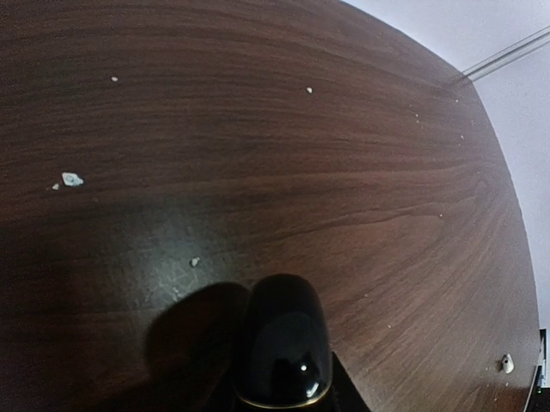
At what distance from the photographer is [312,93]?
0.545ft

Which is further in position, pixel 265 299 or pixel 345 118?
pixel 345 118

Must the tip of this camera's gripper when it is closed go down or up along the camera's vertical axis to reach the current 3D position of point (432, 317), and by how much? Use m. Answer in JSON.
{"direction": "down", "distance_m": 0.022}

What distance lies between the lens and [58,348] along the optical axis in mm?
68

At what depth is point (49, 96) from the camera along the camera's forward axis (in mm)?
82

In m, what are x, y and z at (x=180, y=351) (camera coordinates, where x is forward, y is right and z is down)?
(0.091, -0.036, 0.049)

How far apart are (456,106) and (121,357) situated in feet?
1.56

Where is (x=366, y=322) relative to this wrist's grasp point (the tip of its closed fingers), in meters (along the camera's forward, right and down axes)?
(0.051, 0.044, 0.005)

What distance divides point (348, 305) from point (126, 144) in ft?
0.41

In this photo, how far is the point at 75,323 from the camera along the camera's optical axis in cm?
7.3

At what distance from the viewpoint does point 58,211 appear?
79mm

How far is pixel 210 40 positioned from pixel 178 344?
5.75 inches

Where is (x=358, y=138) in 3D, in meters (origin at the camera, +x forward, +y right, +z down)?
(0.180, 0.050, -0.050)

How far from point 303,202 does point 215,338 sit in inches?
2.94

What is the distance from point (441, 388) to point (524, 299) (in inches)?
15.51

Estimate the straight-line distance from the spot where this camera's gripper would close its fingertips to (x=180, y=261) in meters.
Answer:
0.05

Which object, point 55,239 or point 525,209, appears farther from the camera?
point 525,209

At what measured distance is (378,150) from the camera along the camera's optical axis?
19.1cm

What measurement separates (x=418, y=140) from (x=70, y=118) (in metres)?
0.26

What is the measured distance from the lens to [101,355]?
0.07m

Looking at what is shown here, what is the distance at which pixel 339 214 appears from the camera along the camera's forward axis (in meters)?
0.15

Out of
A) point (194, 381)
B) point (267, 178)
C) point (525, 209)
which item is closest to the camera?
point (194, 381)

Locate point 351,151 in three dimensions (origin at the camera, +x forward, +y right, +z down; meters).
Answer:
(0.173, 0.043, -0.039)

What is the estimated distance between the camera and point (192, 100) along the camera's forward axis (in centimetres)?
11.9

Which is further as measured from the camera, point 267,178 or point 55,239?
point 267,178

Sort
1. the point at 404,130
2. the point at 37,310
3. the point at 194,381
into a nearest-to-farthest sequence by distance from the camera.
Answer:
the point at 37,310
the point at 194,381
the point at 404,130

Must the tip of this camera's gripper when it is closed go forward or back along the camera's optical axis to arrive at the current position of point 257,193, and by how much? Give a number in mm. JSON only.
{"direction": "forward", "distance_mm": 33}
